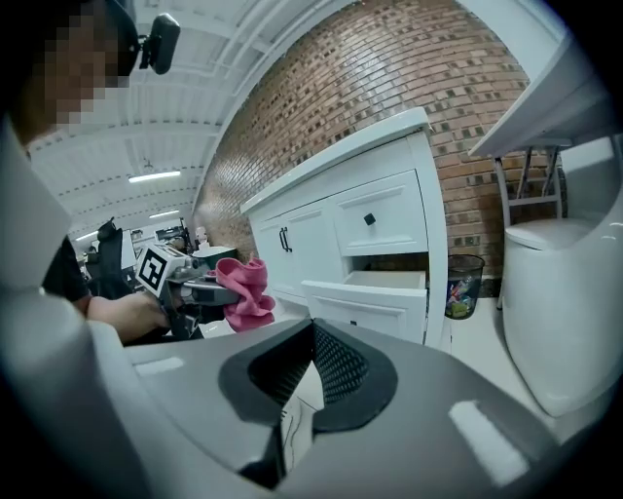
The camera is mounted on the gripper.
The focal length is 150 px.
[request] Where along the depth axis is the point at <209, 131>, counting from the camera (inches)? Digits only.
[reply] 82.5
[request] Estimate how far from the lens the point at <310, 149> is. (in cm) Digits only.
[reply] 101.1
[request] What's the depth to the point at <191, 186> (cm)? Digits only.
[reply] 401.1
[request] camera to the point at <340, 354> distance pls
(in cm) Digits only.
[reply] 7.3
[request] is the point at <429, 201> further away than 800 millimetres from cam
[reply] No
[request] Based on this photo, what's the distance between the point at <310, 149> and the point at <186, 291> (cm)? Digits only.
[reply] 118.9
